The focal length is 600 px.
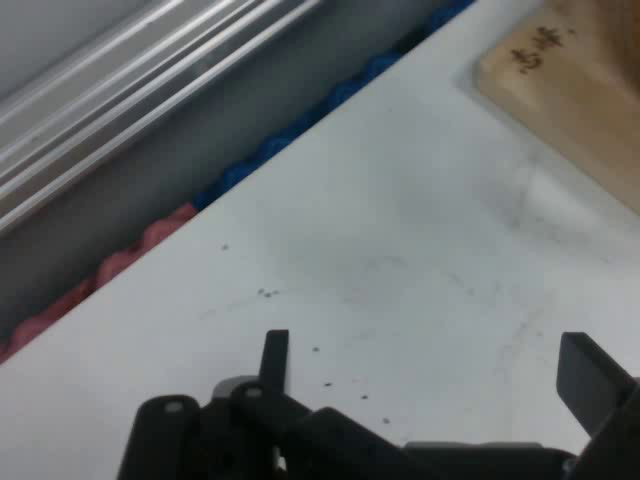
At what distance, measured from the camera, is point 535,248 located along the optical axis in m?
0.359

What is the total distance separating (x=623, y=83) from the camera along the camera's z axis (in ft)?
1.297

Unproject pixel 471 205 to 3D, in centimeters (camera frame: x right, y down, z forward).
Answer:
(9.2, -2.1, 36.9)

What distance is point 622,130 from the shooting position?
0.384 metres

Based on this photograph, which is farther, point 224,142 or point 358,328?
point 224,142

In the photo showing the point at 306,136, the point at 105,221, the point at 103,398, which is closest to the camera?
the point at 103,398

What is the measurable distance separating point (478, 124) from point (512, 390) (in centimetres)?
16.7

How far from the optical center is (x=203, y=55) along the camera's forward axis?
37.7 centimetres

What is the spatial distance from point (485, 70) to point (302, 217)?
0.155m

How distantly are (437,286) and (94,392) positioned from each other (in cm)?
19.9

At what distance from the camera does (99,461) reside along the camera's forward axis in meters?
0.318

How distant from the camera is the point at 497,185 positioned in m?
0.374

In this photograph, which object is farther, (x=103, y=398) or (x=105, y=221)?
(x=105, y=221)

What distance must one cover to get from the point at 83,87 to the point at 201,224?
101mm

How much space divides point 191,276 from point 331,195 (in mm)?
97

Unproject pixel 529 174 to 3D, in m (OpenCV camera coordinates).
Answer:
(0.129, -0.040, 0.377)

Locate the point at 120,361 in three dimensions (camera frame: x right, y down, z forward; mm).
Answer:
(-111, 68, 337)

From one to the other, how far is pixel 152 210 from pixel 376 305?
23.8 centimetres

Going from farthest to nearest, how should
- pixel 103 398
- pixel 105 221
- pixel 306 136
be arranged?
pixel 105 221 → pixel 306 136 → pixel 103 398

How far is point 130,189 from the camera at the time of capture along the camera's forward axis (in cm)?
45.8

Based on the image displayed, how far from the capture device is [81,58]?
1.126 ft

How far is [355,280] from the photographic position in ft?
1.158

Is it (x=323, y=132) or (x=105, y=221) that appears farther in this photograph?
(x=105, y=221)
